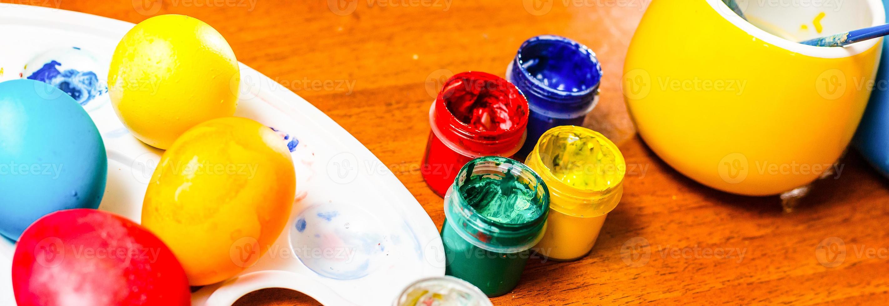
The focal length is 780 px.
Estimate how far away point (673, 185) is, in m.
0.290
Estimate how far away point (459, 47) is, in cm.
33.0
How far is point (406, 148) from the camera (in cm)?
28.6
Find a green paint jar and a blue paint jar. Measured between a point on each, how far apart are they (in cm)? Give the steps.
Green paint jar: at (493, 222), depth ~ 22.1 cm
Blue paint jar: at (555, 83), depth ~ 30.1 cm
Difference in the image plane ~ 5.4 cm
Depth difference = 30.1 - 22.1 = 8.0 cm
Distance = sqrt(difference in the image plane**2 + depth difference**2) = sqrt(5.4**2 + 8.0**2) = 9.7 cm
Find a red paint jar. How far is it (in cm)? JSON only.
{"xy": [472, 125], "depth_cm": 26.8}
